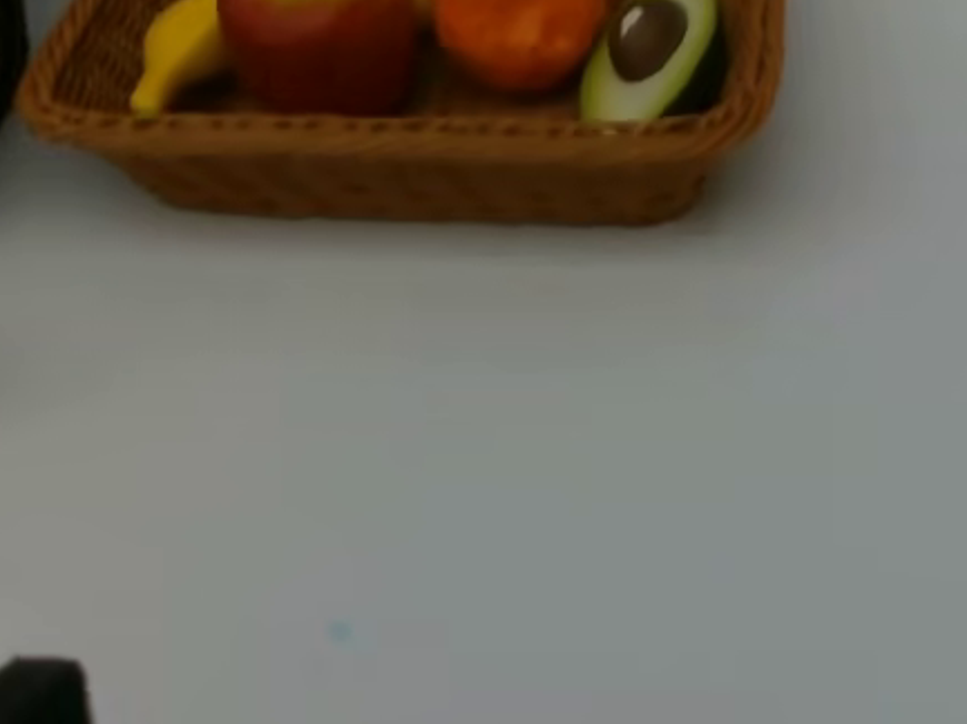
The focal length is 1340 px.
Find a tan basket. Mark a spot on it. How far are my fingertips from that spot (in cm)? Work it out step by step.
Where the fingertips would meet: pixel (642, 722), depth ~ 12.0 cm
Tan basket: pixel (412, 168), depth ~ 51.5 cm
Forward = object depth - fingertip depth = 51.5 - 12.0 = 39.5 cm
Right of the fingertips ~ -7.3 cm
Down from the fingertips ~ -11.0 cm
Straight-line distance = sqrt(forward**2 + right**2 + down**2) = sqrt(39.5**2 + (-7.3)**2 + (-11.0)**2) = 41.6 cm
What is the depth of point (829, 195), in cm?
55.7
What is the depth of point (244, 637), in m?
0.439
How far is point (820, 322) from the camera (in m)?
0.511
